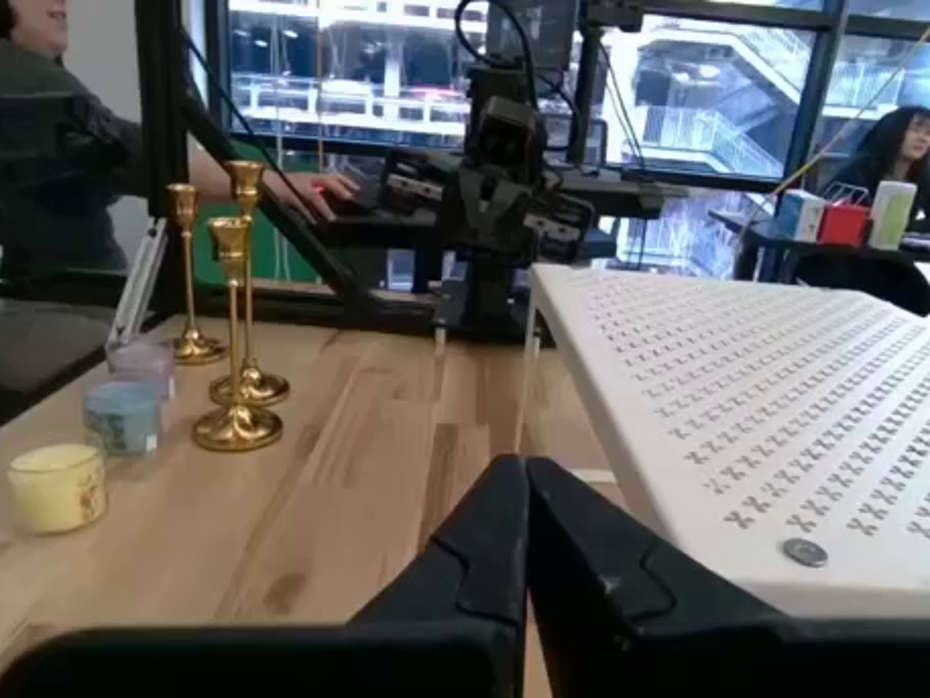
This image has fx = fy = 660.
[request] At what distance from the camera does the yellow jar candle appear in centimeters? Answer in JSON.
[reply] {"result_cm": 36.3}
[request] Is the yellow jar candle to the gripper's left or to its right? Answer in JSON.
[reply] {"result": "left"}
